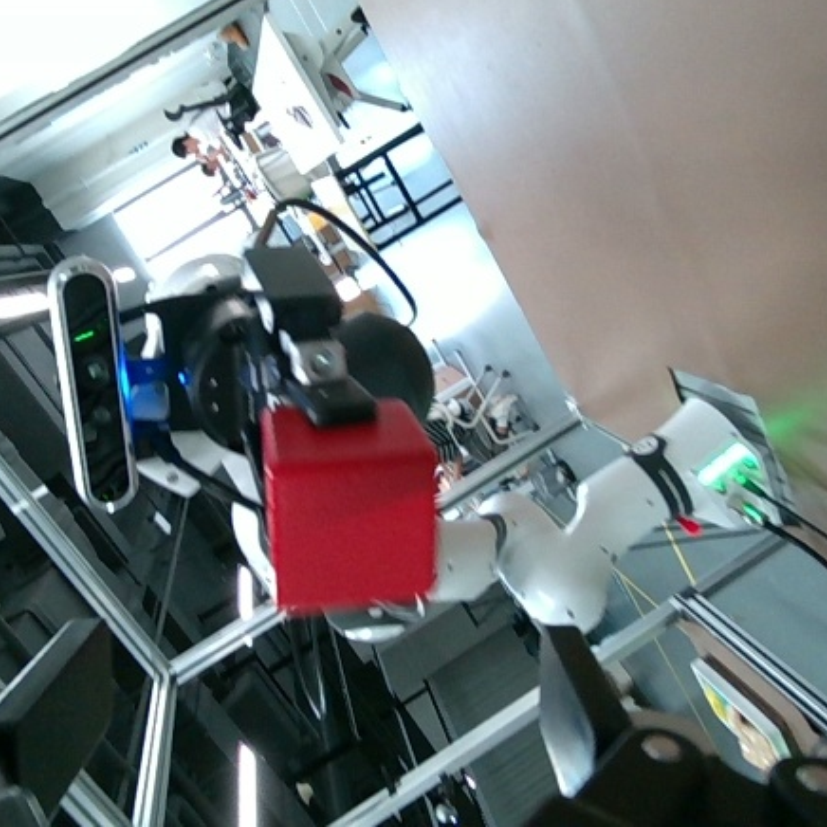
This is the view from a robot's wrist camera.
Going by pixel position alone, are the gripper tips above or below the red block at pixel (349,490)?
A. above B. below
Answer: B.
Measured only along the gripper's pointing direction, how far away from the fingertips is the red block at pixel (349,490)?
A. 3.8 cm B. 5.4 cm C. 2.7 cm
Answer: B.
